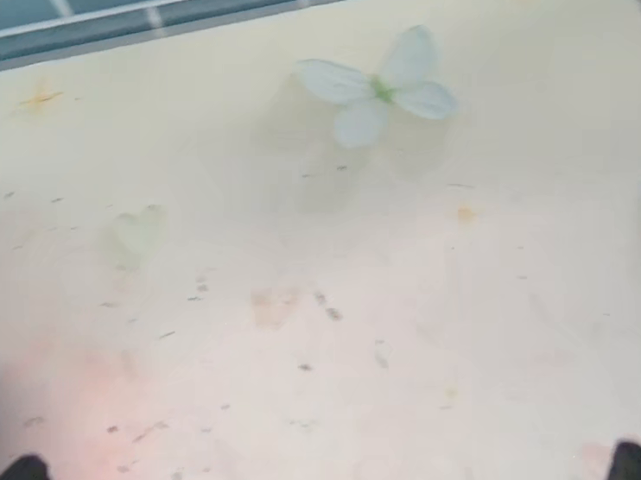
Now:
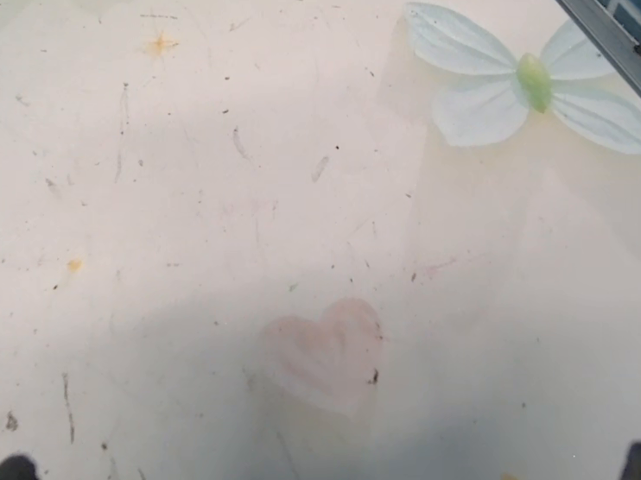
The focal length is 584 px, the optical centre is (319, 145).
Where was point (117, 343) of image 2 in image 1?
[491, 451]
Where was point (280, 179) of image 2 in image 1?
[570, 339]
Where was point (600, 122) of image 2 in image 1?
out of view
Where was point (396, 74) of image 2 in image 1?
[640, 253]
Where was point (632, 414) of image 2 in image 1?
out of view
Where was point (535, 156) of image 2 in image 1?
out of view
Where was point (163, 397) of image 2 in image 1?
out of view
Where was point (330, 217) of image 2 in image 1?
[609, 372]
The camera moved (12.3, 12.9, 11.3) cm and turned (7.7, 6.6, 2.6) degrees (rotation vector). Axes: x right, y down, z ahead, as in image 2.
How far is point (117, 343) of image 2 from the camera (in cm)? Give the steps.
Match in image 1: (491, 451)
Lens distortion: small, but non-square pixels can throw off triangulation
Estimated depth: about 17.6 cm
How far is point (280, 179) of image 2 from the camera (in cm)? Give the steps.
Match in image 1: (570, 339)
Lens distortion: small, but non-square pixels can throw off triangulation
Estimated depth: about 21.4 cm
